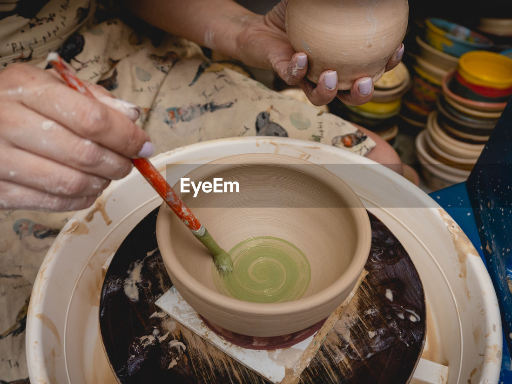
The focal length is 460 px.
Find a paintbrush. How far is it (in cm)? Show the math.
Location: (155, 180)
Edge pixels: (50, 54), (232, 270)
Apparent size = √((232 − 50)² + (270 − 54)²) = 282 px
Physical size ≈ 18.0 cm
Distance = focal length × physical size / apparent size = 460 × 18.0 / 282 = 29.4 cm
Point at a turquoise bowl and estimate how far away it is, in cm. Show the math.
Location: (454, 37)
Edge pixels: (425, 30), (492, 47)
Apparent size = √((492 − 425)² + (47 − 30)²) = 69 px
Physical size ≈ 9.8 cm
Distance = focal length × physical size / apparent size = 460 × 9.8 / 69 = 65.3 cm
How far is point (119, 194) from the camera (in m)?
0.416
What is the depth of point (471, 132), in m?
0.626
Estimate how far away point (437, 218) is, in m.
0.386
